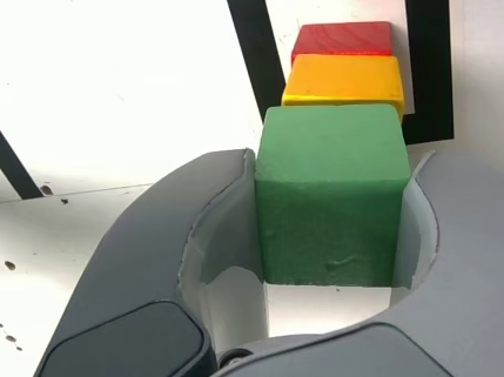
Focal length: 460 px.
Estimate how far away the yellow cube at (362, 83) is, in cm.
16.6
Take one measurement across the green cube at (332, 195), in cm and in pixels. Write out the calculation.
True span ≈ 5.2 cm
Edges: (332, 106), (332, 284)
Span in the image = 284 - 106 = 178 px
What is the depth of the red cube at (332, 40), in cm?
19.2
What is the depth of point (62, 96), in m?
0.27
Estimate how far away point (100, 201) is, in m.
0.31
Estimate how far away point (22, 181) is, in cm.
31.5
